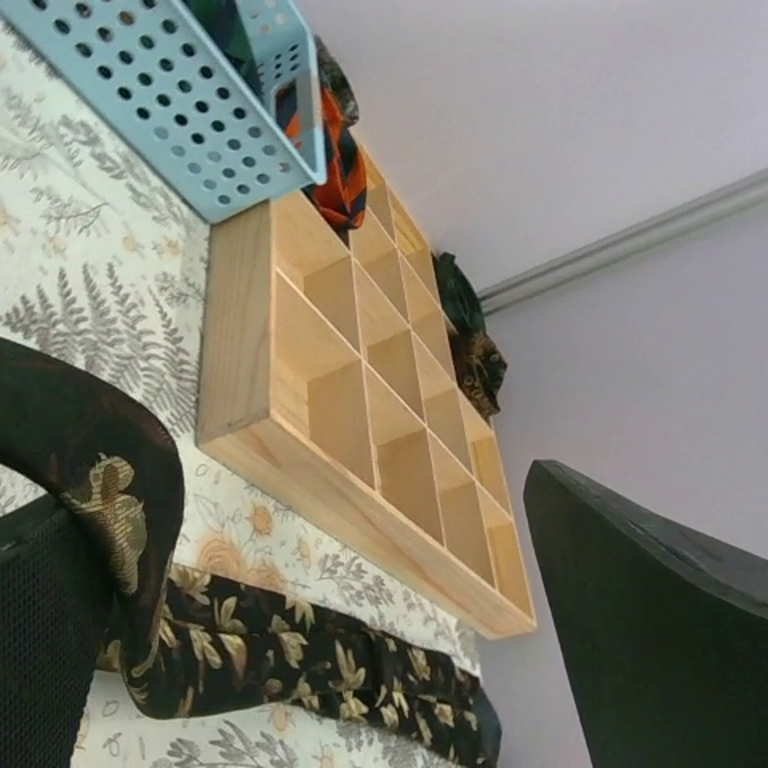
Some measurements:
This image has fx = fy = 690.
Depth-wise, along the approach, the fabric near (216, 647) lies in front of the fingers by 2.9 centimetres.
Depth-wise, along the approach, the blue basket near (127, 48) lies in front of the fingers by 29.2 centimetres.
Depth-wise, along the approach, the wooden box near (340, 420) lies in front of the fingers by 20.9 centimetres.
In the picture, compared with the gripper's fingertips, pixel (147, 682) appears lower.
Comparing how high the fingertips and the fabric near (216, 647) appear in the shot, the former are higher.
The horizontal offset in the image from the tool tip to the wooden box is 0.4 centimetres right.
